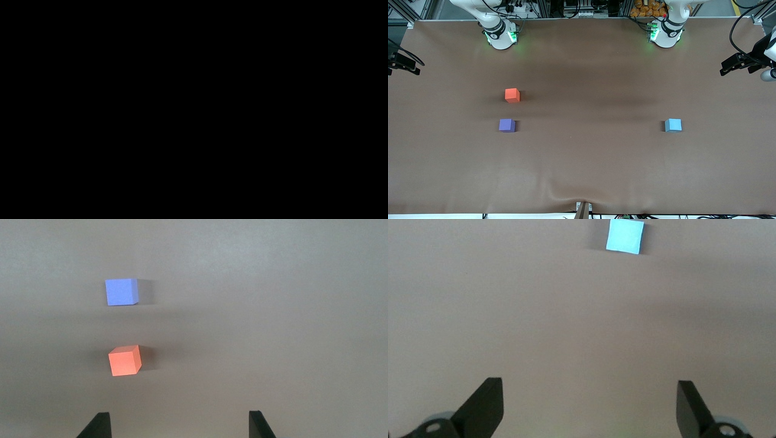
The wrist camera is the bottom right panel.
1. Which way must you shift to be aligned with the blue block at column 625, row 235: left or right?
Right, I think.
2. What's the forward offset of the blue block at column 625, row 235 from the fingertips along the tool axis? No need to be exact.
39 cm or so.
